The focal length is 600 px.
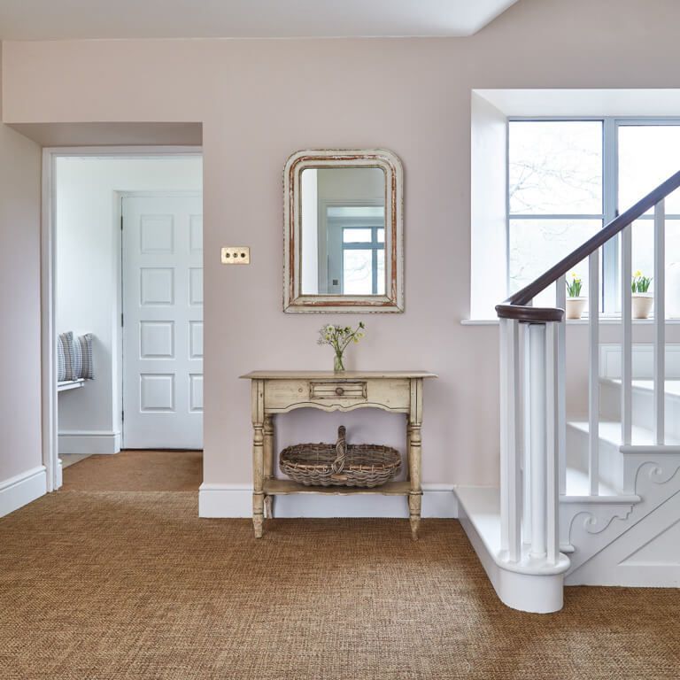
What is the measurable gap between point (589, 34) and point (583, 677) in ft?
9.36

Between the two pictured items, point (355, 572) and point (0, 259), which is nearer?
point (355, 572)

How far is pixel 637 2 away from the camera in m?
2.99

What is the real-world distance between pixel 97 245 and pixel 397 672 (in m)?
3.83

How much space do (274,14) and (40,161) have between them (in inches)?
63.0

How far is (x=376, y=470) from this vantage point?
265 cm

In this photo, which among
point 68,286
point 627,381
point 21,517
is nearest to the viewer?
point 627,381

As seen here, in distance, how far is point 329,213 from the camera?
2.98 m

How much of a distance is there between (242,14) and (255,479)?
2132mm

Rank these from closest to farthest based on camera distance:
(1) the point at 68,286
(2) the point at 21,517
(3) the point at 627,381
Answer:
(3) the point at 627,381
(2) the point at 21,517
(1) the point at 68,286

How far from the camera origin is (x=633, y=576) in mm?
2154

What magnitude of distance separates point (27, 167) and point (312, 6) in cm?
177

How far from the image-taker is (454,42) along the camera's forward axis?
9.82 ft

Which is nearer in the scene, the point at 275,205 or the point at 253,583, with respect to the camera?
the point at 253,583

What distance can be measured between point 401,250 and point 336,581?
157 cm

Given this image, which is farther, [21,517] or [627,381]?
[21,517]

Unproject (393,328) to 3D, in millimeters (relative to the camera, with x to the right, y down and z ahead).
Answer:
(269, -60, 3016)

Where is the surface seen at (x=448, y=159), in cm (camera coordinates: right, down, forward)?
(54, -90, 299)

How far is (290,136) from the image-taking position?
3.00 metres

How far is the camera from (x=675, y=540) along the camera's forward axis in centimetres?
215

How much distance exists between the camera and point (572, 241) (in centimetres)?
343

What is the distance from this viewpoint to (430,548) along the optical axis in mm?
2566

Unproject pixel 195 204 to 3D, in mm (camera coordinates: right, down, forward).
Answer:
(-1097, -1030, 4547)
